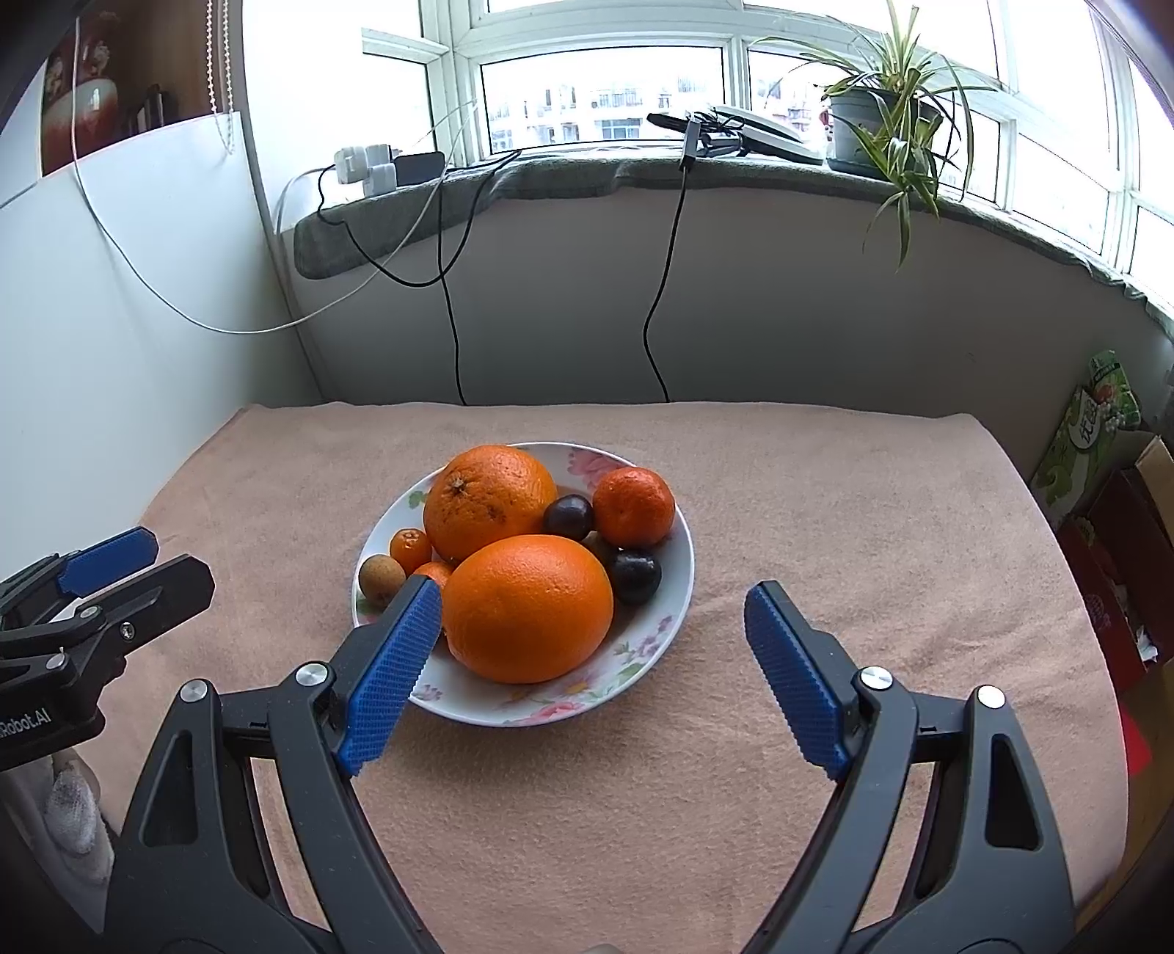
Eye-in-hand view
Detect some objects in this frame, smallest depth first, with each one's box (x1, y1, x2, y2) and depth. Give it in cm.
large orange fruit: [442, 535, 613, 684], 16.3 cm
white floral plate: [351, 443, 694, 727], 19.0 cm
brown longan: [358, 554, 406, 607], 20.0 cm
large orange fruit: [592, 467, 676, 548], 21.0 cm
large orange fruit: [423, 445, 558, 562], 21.5 cm
white power adapter: [362, 162, 398, 197], 41.7 cm

